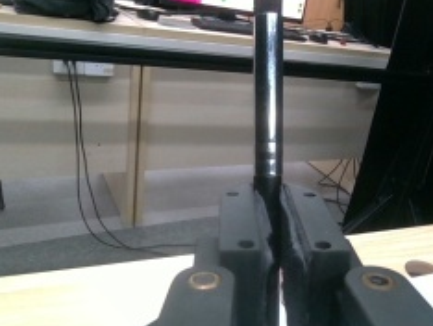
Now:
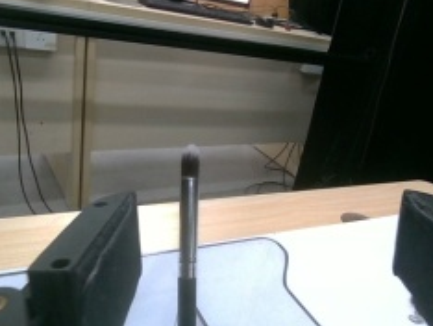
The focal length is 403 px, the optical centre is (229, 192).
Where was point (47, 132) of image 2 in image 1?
[103, 153]
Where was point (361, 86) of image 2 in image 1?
[423, 102]
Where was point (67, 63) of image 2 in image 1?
[124, 87]
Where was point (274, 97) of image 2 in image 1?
[328, 113]
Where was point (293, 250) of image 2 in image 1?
hidden
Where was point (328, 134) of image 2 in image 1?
[386, 153]
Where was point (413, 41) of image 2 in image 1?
out of view
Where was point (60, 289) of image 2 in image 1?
on the gripper
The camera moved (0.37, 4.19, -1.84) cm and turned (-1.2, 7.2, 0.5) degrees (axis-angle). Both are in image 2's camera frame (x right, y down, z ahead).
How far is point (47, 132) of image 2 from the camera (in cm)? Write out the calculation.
In image 1: (103, 153)
Lens distortion: small
Corrected for the turn = (103, 153) rotated by (1.2, -7.2, -0.5) degrees = (44, 144)
Shift in y = 144 - 132 = 12 px
Pixels from centre = 144 - 192 = -48 px
Depth = (focal length × move down - pixels from centre × move ahead) / shift = (403 × 4.19 - (-48) × (-1.84)) / 12 = (1688.57 - 88.32) / 12 = 1600.25 / 12 = 133.4 cm
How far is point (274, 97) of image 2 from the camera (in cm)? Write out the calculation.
In image 1: (328, 113)
Lens distortion: small
Corrected for the turn = (328, 113) rotated by (1.2, -7.2, -0.5) degrees = (275, 105)
Shift in y = 105 - 97 = 8 px, too small to triangulate
Depth ≈ 181.5 cm
